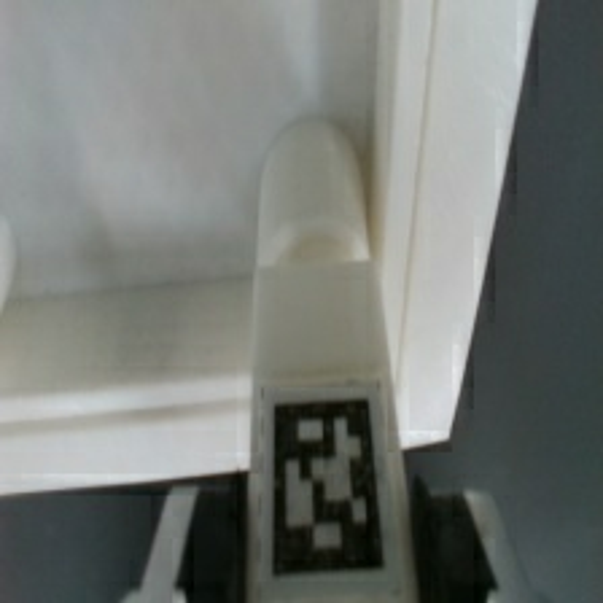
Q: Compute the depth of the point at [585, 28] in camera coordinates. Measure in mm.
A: That's 121 millimeters.
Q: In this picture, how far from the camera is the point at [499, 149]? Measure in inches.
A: It's 4.1 inches away.
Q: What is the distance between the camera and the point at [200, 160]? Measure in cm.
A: About 13.3 centimeters.
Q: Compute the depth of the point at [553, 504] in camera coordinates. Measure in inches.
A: It's about 9.1 inches away.
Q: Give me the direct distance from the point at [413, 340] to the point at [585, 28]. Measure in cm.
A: approx 7.0 centimeters
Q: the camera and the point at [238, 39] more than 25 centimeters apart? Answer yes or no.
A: No
